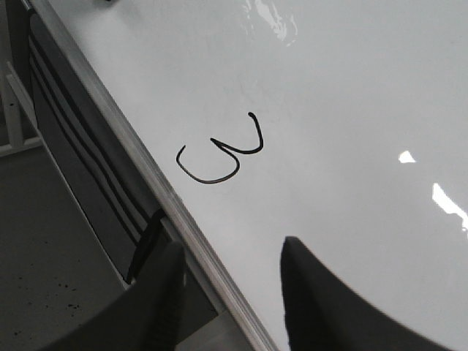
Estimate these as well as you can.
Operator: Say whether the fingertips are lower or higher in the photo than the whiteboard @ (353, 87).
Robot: lower
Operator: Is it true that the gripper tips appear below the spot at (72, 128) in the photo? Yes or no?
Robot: yes
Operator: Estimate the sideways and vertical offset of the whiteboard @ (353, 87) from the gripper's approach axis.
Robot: 8.8 centimetres to the right and 3.3 centimetres up
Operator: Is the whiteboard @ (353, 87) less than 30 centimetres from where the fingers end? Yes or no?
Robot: yes
